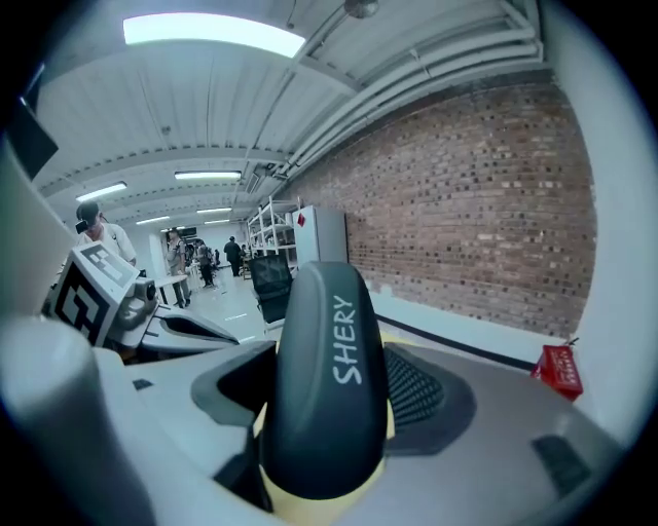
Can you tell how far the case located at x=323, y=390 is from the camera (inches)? Estimated at 2.6 in.
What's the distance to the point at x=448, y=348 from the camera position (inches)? Somewhere near 48.6 in.
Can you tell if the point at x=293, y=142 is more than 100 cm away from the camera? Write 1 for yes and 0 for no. 1
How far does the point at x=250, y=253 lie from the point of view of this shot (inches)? Around 181.4 in.
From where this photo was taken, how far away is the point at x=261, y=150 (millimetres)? Roughly 2211 mm from the viewpoint.
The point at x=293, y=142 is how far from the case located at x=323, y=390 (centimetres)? Best guess: 311.3 cm.
